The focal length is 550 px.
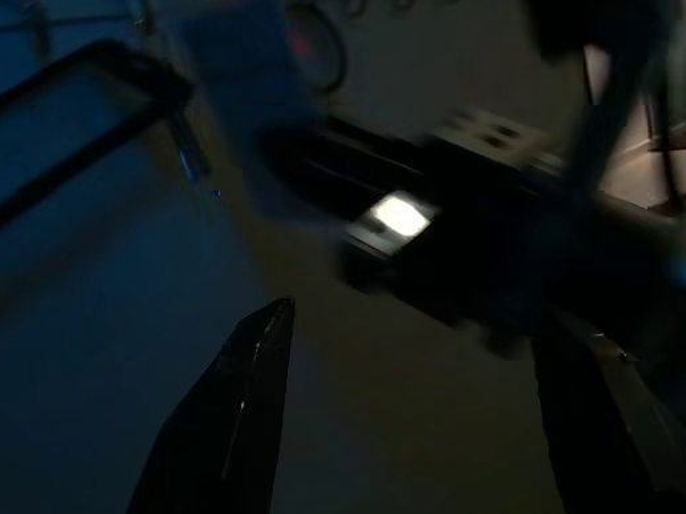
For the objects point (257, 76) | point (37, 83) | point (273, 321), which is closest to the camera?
point (273, 321)

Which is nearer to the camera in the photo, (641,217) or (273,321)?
(273,321)

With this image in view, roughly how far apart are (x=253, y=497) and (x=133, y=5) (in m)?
0.222

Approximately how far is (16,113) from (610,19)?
0.677ft

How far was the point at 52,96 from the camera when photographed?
217 millimetres

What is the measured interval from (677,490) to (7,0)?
25.5 centimetres

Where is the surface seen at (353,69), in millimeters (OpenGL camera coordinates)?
(6, 108, -313)

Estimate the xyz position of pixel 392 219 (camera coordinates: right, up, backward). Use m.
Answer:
(0.013, 0.010, -0.145)

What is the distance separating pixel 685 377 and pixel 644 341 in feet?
0.041

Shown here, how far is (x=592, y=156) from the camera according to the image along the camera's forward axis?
0.116 m

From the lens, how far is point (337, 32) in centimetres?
30.5

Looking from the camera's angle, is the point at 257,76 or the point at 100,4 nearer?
the point at 257,76

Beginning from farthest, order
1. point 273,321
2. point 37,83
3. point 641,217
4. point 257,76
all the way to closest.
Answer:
point 37,83
point 257,76
point 641,217
point 273,321

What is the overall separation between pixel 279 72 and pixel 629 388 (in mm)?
131

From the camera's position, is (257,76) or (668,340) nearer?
(668,340)

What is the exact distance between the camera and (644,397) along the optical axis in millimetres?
74

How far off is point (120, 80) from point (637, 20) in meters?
0.198

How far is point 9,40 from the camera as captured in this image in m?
0.212

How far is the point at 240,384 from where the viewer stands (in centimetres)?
8.1

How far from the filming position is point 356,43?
0.313 metres

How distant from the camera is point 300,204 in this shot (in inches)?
7.19

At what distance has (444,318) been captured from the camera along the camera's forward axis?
155 millimetres

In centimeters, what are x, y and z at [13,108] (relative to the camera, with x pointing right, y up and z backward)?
(-12.3, 5.6, -21.0)
